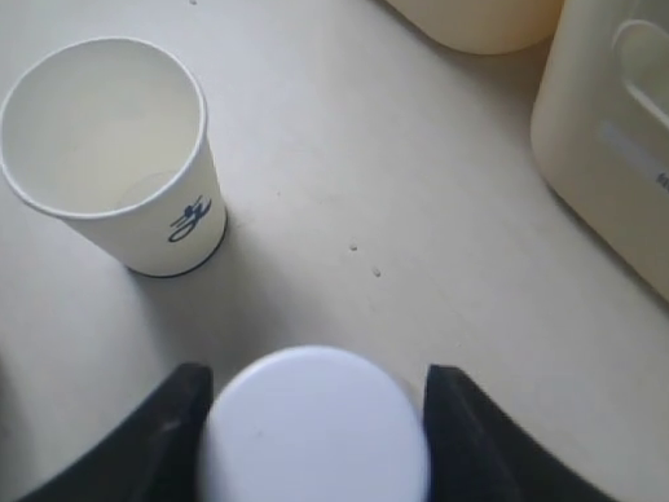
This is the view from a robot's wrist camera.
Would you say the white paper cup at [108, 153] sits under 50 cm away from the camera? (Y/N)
Y
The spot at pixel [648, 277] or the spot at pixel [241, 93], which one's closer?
the spot at pixel [648, 277]
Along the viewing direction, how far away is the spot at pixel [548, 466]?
roughly 8.5 cm
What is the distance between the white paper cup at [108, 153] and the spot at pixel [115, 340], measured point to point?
roughly 8.2 cm
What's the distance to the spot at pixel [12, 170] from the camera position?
roughly 21.5 cm
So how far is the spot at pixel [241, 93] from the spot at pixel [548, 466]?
roughly 27.8 cm
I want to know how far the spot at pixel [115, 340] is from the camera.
roughly 27.6 cm
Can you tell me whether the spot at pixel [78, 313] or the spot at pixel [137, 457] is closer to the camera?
the spot at pixel [137, 457]
